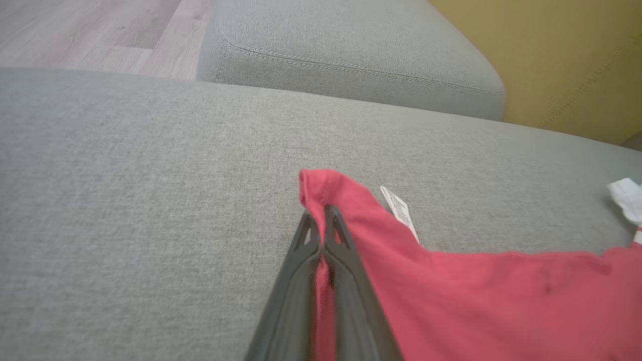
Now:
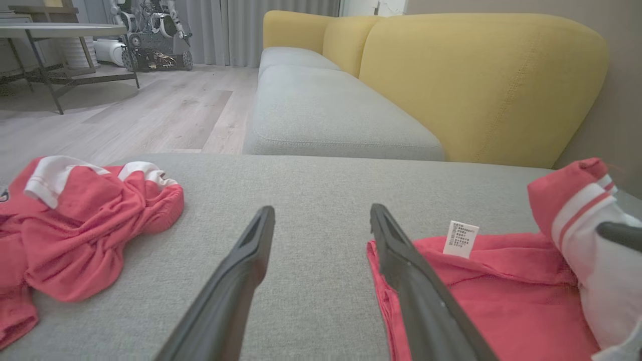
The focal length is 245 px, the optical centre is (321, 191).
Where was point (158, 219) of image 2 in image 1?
out of view
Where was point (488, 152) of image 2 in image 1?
[570, 112]
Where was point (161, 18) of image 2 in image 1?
out of view
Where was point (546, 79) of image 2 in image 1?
out of view
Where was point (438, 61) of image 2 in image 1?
out of view
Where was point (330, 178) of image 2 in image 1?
[373, 173]
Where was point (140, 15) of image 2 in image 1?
out of view
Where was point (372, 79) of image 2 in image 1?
out of view
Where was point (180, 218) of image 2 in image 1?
out of view
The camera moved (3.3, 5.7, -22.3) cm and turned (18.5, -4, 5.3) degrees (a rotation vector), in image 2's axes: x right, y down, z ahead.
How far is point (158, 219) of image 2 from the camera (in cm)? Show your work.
Match in image 1: out of view, so can't triangulate
Depth by eye ≈ 24.8 cm
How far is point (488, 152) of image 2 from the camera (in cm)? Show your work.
Match in image 1: (570, 112)
Lens distortion: too large to triangulate
Depth by eye ≈ 65.5 cm
